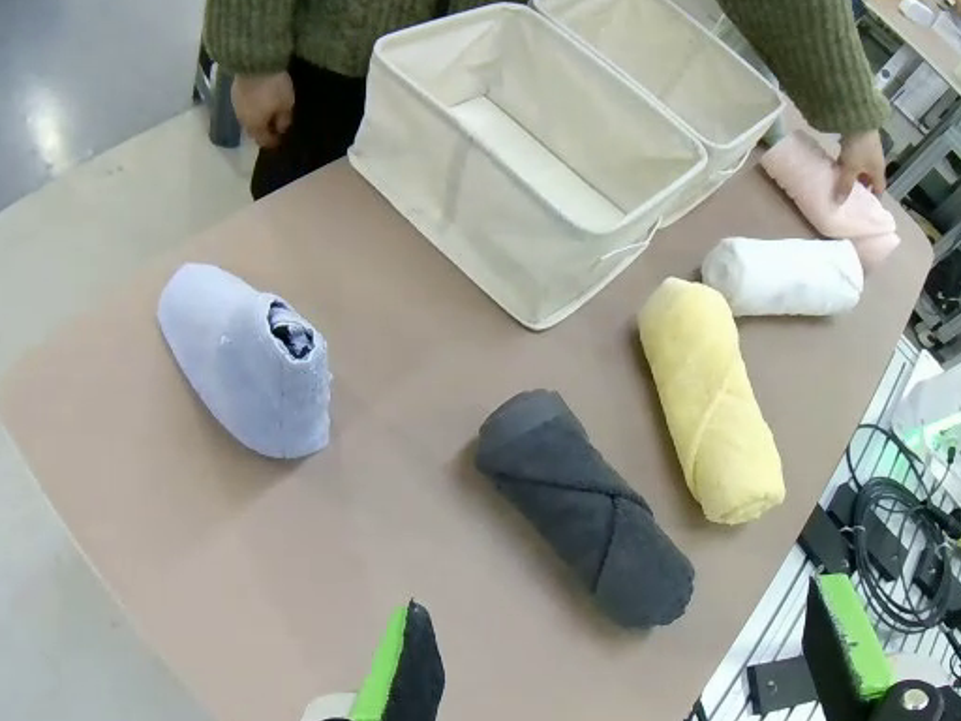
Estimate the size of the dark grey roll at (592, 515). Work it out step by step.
Physical size ≈ 21.0 cm
Edge pixels: (497, 408), (681, 614)
Apparent size = √((681 - 497)² + (614 - 408)²) = 276 px
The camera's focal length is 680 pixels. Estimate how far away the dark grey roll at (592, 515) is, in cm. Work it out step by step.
Depth = focal length × physical size / apparent size = 680 × 21.0 / 276 = 51.7 cm
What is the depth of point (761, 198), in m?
0.871
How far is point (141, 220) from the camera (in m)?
1.440
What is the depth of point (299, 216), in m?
0.592
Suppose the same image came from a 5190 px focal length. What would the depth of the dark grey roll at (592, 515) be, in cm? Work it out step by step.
Depth = focal length × physical size / apparent size = 5190 × 21.0 / 276 = 394.9 cm
